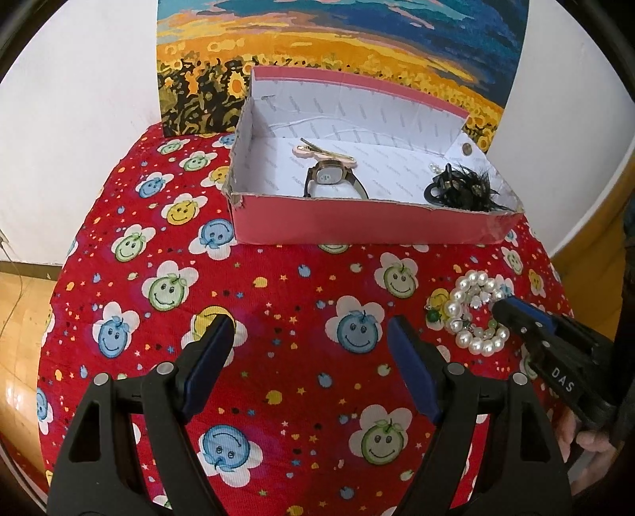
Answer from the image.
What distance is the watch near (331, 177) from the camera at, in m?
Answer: 0.210 m.
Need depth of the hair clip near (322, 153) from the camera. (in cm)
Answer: 23.8 cm.
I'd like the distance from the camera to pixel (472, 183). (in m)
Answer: 0.201 m.
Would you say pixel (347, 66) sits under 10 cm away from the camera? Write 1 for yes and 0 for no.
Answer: 0
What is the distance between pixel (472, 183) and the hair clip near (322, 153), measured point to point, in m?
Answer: 0.160 m.
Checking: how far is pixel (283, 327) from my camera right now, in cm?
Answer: 14.4 cm.
